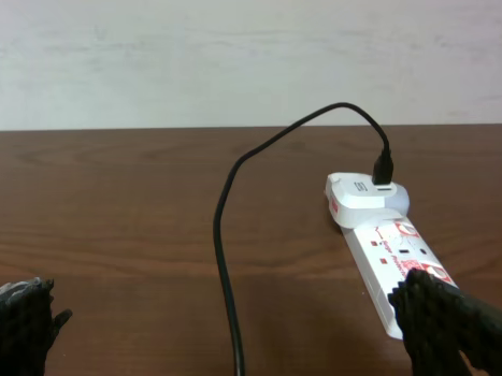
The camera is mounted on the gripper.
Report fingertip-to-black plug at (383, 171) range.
Around 29.1cm to the black plug at (383, 171).

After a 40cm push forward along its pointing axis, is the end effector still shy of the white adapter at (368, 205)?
No.

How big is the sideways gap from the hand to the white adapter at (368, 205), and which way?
14.2cm right, more or less.

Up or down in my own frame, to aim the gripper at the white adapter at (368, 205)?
Move down.

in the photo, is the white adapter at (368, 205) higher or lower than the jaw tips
In the photo, the white adapter at (368, 205) appears higher than the jaw tips.

